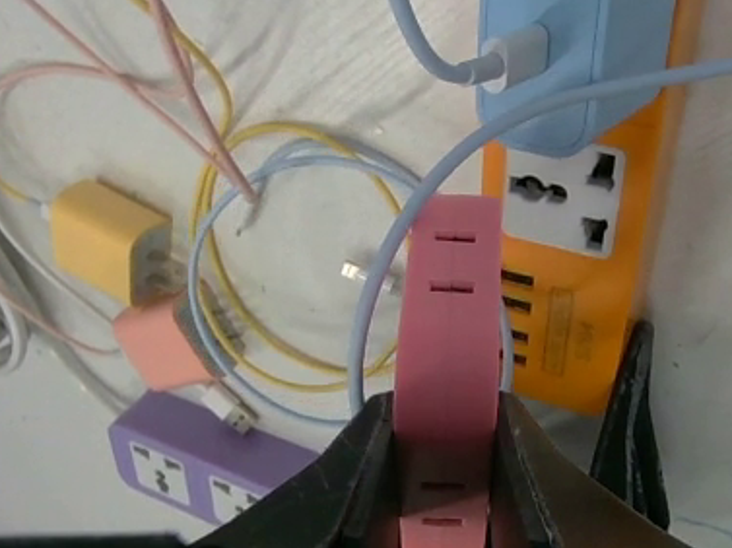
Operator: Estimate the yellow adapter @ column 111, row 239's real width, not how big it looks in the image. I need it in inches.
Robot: About 2.0 in
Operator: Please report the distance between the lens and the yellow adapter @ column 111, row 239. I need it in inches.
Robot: About 12.3 in
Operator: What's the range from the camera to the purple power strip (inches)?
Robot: About 14.7 in
